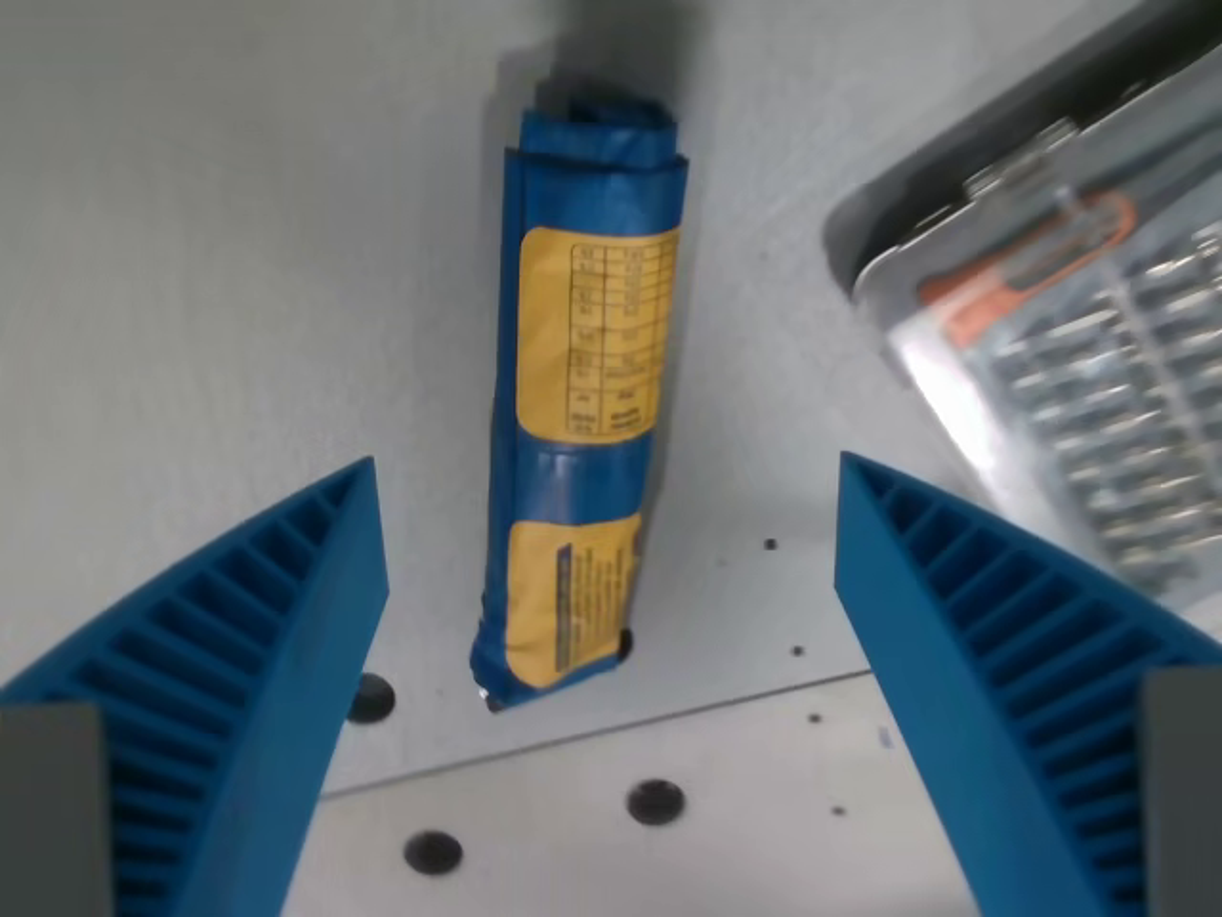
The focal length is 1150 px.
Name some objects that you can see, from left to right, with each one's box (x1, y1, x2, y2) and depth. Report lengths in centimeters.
blue rolled pouch: [472, 101, 687, 707]; 23.8 cm
clear plastic case: [853, 52, 1222, 611]; 26.3 cm
silver drill bit: [997, 308, 1117, 359]; 26.5 cm
silver drill bit: [1010, 344, 1142, 394]; 26.8 cm
silver drill bit: [1031, 384, 1148, 424]; 27.2 cm
silver drill bit: [1050, 409, 1174, 453]; 27.5 cm
silver drill bit: [1067, 443, 1190, 483]; 28.0 cm
silver drill bit: [1085, 474, 1205, 514]; 28.4 cm
silver drill bit: [1100, 504, 1209, 543]; 28.9 cm
silver drill bit: [1113, 546, 1195, 592]; 29.5 cm
silver drill bit: [1149, 285, 1218, 321]; 26.2 cm

